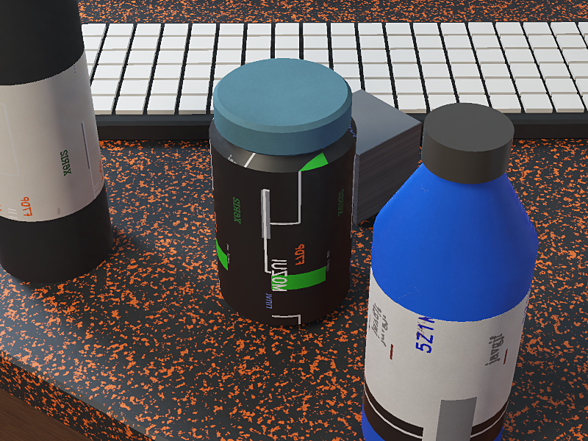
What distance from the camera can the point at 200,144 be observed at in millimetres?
597

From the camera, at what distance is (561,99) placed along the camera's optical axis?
60.4cm

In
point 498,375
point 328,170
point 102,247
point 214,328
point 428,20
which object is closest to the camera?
point 498,375

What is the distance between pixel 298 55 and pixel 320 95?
233 mm

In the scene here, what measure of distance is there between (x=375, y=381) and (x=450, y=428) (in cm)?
3.4

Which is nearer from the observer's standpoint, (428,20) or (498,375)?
(498,375)

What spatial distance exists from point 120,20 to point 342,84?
0.34 meters

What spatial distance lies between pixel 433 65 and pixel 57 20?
28.6 cm

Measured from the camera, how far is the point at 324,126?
1.338 feet

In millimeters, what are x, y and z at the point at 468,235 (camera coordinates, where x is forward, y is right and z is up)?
(335, 59, -5)

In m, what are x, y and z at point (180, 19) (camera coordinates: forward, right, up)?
(0.724, -0.083, 0.147)

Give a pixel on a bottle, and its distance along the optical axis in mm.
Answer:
(448, 287), 338 mm

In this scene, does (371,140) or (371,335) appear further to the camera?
(371,140)

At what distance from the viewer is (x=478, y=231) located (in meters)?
0.34

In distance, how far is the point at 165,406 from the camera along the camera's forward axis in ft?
1.43

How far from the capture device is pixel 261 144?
1.339 ft

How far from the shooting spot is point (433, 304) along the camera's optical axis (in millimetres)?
345

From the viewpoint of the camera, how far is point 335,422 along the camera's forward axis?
430 mm
